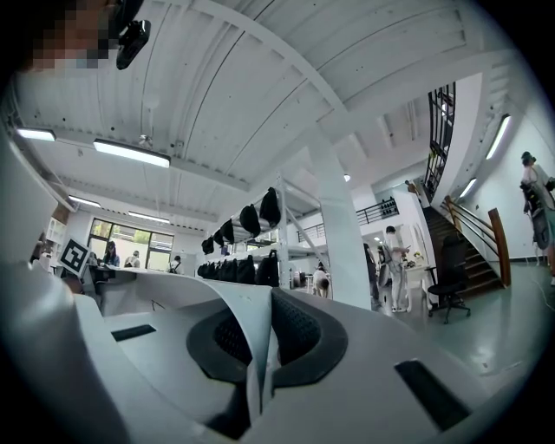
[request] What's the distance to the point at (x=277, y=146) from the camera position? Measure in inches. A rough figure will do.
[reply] 66 inches
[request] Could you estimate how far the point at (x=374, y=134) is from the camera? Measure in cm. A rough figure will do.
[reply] 376 centimetres
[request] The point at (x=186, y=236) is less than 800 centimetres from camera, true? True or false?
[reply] true
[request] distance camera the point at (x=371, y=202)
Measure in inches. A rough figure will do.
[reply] 228 inches
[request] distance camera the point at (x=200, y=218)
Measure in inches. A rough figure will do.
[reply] 134 inches
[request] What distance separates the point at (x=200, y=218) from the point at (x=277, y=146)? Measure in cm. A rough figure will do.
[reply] 290 centimetres
